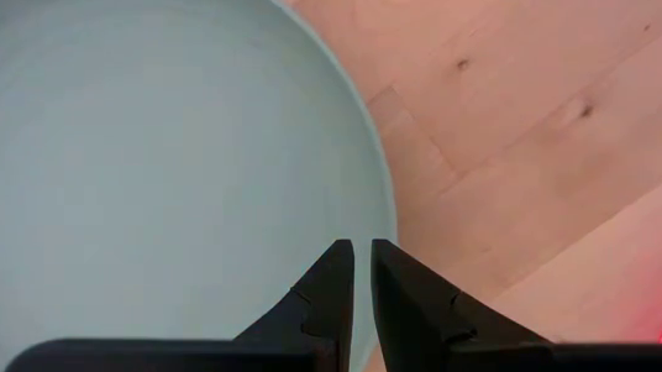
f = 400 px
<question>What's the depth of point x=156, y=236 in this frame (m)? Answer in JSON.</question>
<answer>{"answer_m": 0.166}</answer>
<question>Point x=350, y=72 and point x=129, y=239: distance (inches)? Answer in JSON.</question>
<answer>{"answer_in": 4.5}</answer>
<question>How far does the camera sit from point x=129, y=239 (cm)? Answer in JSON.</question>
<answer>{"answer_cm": 16.7}</answer>
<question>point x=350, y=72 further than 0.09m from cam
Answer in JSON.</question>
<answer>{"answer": true}</answer>
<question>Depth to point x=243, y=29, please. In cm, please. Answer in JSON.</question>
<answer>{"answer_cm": 15.4}</answer>
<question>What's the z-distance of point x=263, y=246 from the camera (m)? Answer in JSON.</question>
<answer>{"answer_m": 0.166}</answer>
